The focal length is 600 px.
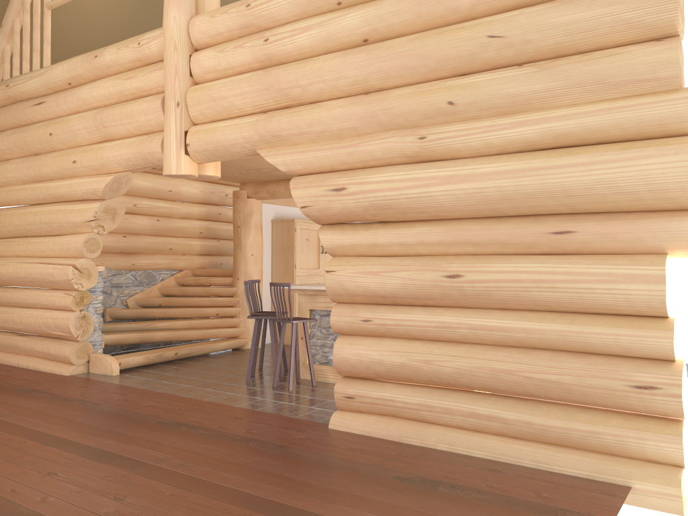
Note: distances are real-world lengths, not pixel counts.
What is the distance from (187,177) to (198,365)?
323 cm

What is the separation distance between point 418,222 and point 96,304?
5.44 metres

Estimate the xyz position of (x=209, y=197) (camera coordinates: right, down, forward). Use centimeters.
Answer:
(-268, -120, 1188)

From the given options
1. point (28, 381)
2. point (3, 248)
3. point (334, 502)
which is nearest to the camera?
point (334, 502)

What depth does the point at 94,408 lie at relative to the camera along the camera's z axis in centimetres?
638

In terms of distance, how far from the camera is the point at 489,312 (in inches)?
194

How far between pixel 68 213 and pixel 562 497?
7334 mm

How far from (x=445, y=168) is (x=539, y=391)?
77.4 inches

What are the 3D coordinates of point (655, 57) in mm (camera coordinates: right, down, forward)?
(2190, -1410, 4190)

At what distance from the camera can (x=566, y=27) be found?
14.9 ft

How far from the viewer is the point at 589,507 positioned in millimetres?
3809

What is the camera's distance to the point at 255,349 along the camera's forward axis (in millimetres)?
8153

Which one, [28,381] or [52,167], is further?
[52,167]

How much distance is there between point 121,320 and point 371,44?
23.1ft

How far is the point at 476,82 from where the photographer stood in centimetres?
495

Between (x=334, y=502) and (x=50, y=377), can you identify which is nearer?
(x=334, y=502)

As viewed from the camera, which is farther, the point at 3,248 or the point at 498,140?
the point at 3,248

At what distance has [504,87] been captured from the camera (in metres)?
4.78

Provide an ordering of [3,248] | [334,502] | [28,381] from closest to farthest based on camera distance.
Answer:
[334,502] < [28,381] < [3,248]

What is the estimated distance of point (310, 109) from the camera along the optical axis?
5.95 meters

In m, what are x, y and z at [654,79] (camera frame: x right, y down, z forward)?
(2.20, -1.26, 4.22)

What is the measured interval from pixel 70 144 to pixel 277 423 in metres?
5.30

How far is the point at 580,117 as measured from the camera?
449cm
